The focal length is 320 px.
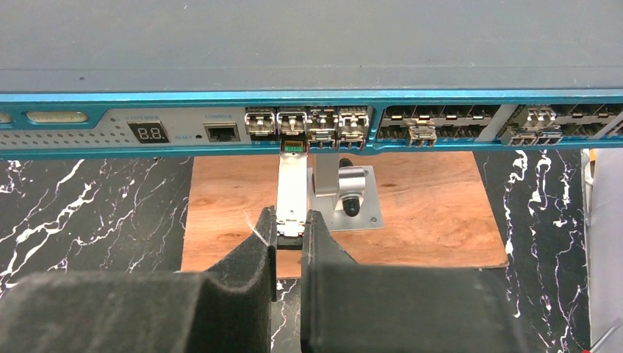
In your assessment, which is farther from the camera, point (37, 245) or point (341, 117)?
point (37, 245)

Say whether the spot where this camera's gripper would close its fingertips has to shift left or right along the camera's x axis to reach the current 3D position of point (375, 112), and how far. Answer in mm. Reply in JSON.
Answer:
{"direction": "right", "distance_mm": 38}

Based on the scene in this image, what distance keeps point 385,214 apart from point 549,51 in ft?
1.023

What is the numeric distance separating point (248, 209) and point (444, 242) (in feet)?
0.910

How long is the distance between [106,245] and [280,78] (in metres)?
0.405

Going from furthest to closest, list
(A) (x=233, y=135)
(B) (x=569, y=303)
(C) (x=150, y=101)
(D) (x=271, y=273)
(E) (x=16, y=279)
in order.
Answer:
(B) (x=569, y=303) > (E) (x=16, y=279) > (A) (x=233, y=135) > (C) (x=150, y=101) > (D) (x=271, y=273)

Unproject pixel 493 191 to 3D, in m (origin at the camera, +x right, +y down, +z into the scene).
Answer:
(0.284, 0.018, 0.495)

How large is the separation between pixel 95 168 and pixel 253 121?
17.36 inches

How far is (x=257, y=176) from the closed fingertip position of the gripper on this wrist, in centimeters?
33.0

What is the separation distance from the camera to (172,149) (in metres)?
0.167

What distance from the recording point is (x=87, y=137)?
156mm

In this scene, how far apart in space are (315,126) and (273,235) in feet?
0.208

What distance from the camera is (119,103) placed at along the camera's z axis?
0.136 meters

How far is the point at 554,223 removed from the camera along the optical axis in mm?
477

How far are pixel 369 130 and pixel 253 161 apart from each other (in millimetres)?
340

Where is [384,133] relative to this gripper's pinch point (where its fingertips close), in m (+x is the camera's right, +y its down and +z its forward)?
(0.047, -0.043, 0.023)

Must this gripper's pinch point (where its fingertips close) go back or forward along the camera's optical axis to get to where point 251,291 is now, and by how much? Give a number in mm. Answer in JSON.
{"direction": "back", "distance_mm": 100}

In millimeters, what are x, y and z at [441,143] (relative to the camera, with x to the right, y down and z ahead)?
(74, -21, 180)

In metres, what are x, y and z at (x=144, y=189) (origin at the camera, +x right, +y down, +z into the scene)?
(-0.245, 0.014, 0.464)

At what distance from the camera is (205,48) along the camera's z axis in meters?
0.156

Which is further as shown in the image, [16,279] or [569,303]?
[569,303]

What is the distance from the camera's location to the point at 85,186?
460 millimetres

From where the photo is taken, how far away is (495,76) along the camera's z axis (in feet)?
0.501

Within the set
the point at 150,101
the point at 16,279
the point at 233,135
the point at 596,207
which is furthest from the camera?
the point at 596,207

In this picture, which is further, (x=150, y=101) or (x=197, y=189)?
(x=197, y=189)

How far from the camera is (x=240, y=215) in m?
0.441

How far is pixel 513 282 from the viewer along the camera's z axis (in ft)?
1.421
